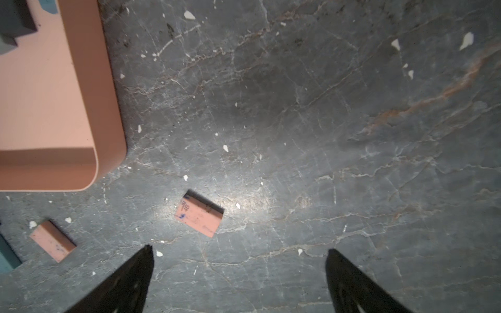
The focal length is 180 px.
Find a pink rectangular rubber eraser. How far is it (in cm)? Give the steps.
Pixel: (199, 215)
Opposite edges: (180, 202), (219, 224)
Span in pixels = √((219 − 180)² + (224 − 202)²) = 45 px
Real span ≈ 4.5 cm
Distance = focal length × real span / span in pixels = 180 × 4.5 / 45 = 18.0 cm
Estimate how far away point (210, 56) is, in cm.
14.9
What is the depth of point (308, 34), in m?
0.139
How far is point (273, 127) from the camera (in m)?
0.158
